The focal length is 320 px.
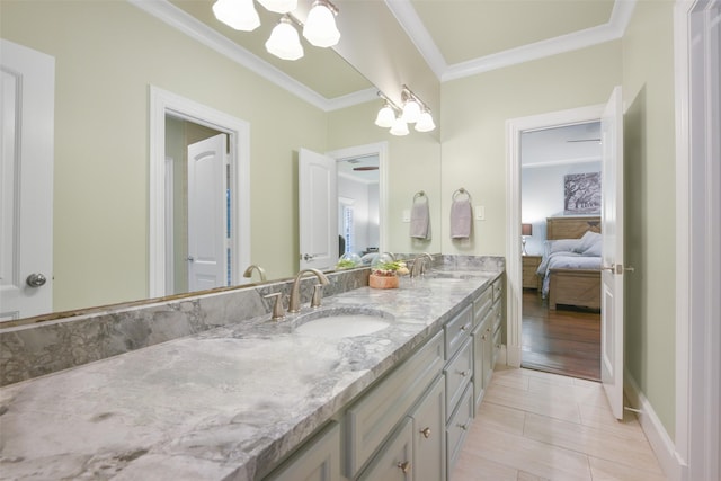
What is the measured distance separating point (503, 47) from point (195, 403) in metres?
3.03

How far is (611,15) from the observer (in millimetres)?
2148

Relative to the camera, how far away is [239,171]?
43.1 inches

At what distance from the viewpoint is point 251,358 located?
2.44 ft

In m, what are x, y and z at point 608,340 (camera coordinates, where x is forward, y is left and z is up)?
(2.06, -1.60, -0.65)

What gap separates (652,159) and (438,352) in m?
1.59

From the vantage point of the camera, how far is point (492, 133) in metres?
2.72

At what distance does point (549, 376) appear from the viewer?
8.03 ft

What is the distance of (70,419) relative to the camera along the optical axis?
49 centimetres

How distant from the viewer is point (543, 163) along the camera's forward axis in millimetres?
6332

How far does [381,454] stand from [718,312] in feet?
4.56

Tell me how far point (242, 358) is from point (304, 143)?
3.07 feet

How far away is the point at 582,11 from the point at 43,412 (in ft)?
10.2

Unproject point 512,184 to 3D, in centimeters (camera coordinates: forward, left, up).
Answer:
(262, -124, 46)

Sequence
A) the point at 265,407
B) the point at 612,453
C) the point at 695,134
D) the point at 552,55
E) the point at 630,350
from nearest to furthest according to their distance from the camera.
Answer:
1. the point at 265,407
2. the point at 695,134
3. the point at 612,453
4. the point at 630,350
5. the point at 552,55

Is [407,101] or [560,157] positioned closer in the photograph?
[407,101]

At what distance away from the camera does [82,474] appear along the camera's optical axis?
37 cm

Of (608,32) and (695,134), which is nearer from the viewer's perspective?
(695,134)

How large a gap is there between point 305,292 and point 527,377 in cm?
204

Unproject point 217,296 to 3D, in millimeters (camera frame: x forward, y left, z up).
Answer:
(992, 443, -175)

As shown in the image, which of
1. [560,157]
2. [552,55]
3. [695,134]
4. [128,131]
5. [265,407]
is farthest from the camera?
[560,157]

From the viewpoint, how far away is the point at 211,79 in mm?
969

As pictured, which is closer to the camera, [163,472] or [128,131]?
[163,472]
